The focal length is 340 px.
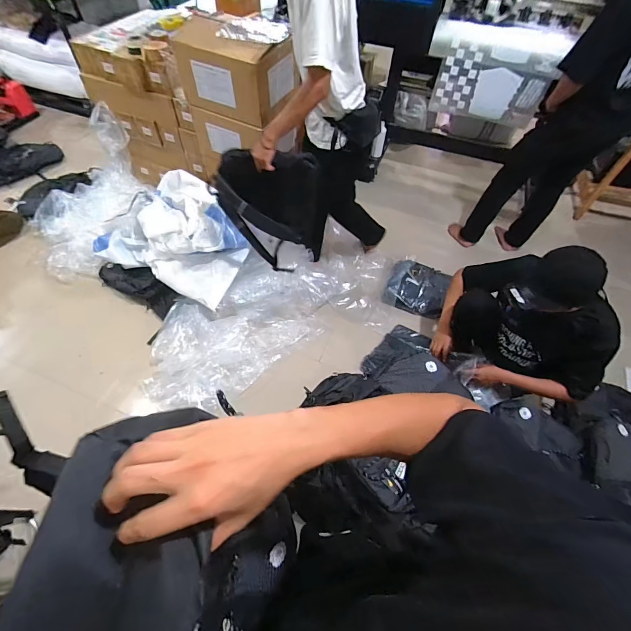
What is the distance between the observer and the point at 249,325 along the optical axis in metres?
1.699

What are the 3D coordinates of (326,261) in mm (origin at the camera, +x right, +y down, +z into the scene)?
(63, -309, 1941)

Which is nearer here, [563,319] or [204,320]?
[563,319]

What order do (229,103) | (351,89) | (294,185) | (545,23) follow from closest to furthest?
(351,89) → (294,185) → (229,103) → (545,23)

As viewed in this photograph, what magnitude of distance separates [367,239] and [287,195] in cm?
69.9

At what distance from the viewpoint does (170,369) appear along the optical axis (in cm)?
150.5

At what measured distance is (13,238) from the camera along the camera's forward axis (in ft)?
6.251

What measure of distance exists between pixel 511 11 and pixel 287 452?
2278 mm

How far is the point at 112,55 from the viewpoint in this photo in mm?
1593

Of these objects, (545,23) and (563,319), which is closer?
(563,319)

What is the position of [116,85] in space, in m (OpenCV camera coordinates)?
(-1.016, -1.174, 1.711)

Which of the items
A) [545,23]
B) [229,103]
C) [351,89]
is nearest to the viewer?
[351,89]

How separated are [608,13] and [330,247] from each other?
139.9 centimetres

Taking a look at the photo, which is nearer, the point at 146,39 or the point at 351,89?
the point at 351,89

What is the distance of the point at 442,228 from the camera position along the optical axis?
7.685 feet

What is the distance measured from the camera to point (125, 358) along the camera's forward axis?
160.5cm

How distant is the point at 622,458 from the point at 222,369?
1469 millimetres

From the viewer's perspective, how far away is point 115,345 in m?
1.638

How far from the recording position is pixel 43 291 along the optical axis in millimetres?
1803

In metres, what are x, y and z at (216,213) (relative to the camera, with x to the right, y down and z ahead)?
(-0.464, -0.473, 1.565)

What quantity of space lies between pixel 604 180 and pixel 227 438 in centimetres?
270.0

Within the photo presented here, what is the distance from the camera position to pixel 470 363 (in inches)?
52.95

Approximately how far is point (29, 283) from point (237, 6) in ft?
6.169
